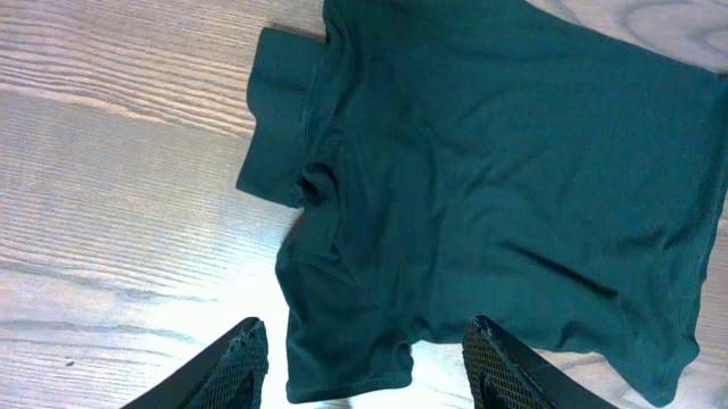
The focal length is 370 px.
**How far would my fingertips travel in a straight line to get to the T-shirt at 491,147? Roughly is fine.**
16 in

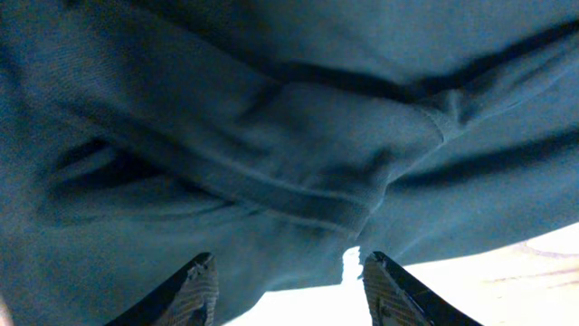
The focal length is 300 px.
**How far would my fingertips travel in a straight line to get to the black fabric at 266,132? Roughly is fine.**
3 in

